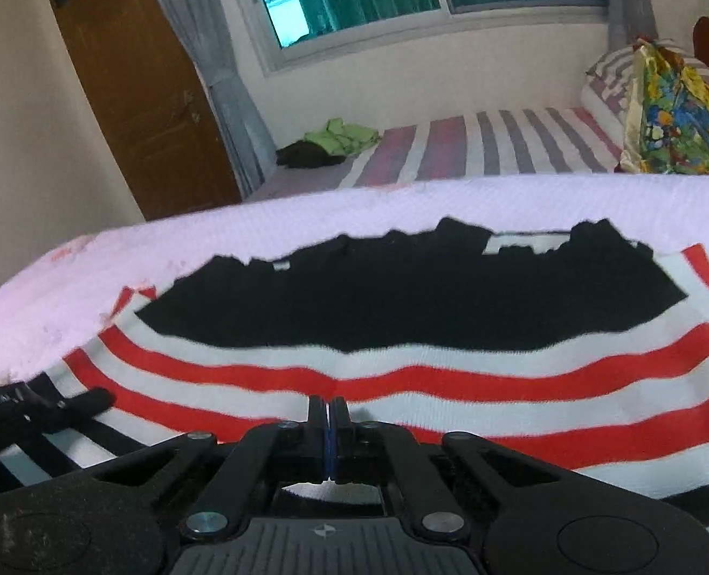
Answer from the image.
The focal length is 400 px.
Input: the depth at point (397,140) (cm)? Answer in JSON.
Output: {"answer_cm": 149.3}
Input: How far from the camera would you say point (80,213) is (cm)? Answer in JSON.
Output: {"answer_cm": 202.5}
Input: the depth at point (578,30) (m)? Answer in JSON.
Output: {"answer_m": 1.259}
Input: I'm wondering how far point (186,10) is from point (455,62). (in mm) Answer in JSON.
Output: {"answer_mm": 1217}
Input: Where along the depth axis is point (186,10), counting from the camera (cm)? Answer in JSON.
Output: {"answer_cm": 141.6}
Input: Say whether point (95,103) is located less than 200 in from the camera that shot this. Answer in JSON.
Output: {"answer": true}
